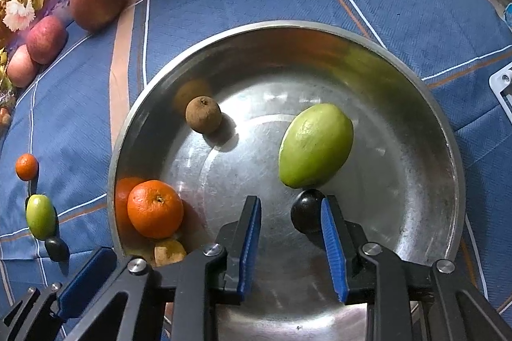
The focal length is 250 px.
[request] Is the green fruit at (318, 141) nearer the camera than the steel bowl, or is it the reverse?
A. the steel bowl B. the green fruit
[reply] B.
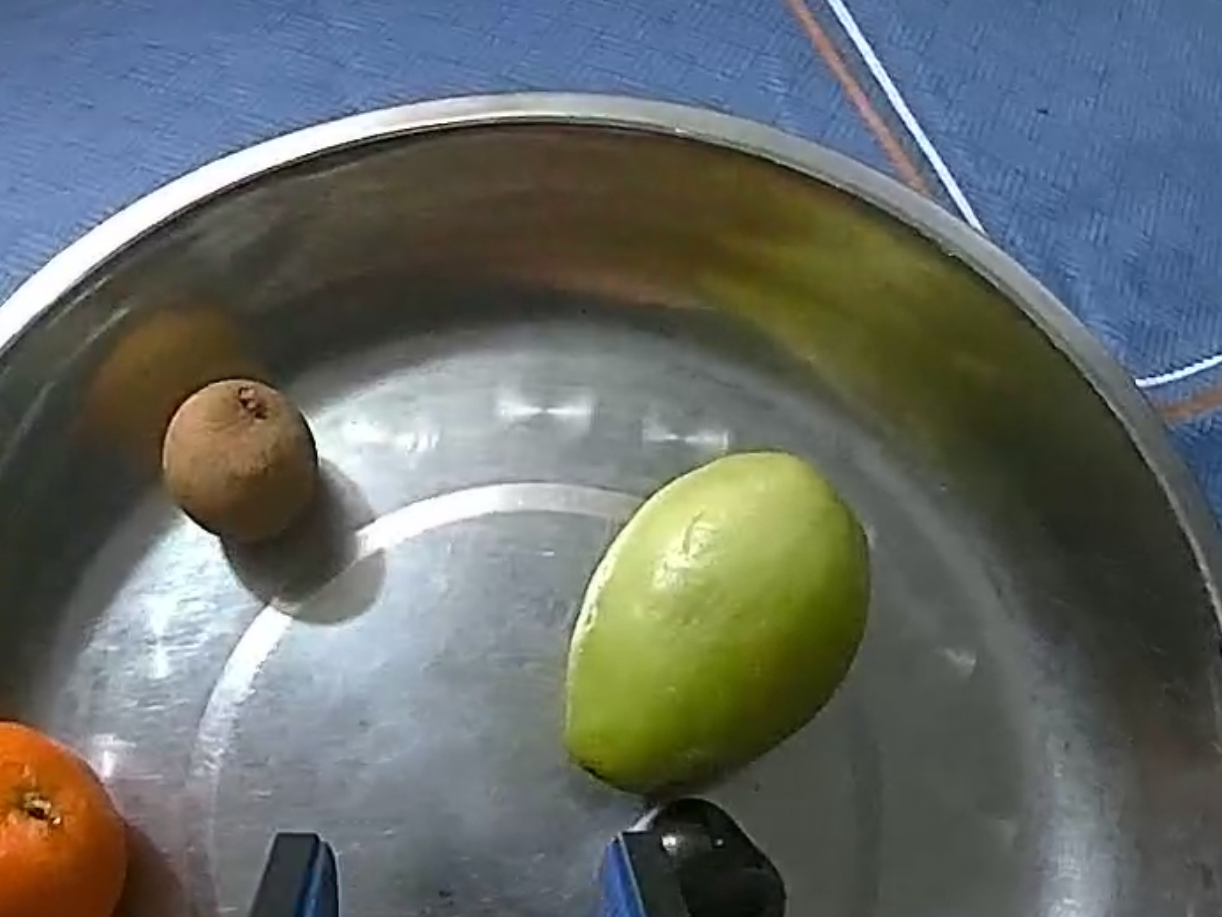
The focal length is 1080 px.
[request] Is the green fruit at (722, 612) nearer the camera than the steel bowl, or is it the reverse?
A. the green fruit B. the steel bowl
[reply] A.
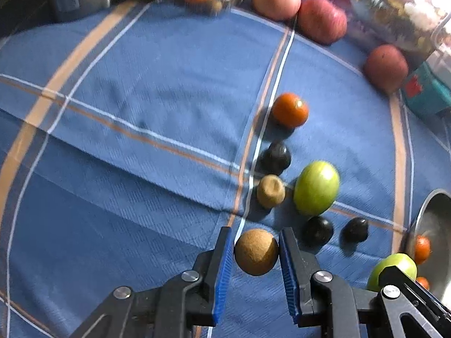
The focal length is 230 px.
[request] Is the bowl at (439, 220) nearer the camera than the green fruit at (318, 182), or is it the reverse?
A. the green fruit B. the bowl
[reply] A.
